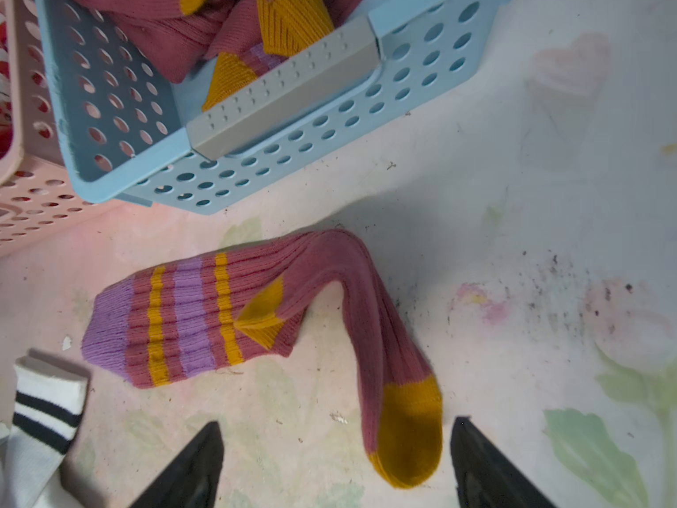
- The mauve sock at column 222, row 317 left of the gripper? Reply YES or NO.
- YES.
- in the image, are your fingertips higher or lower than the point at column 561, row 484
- Higher.
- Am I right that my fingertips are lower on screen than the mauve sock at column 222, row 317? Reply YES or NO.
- YES.
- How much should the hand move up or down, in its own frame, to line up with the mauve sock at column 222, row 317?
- Down: 3.3 centimetres.
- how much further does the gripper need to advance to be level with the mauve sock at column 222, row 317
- 10.0 centimetres.
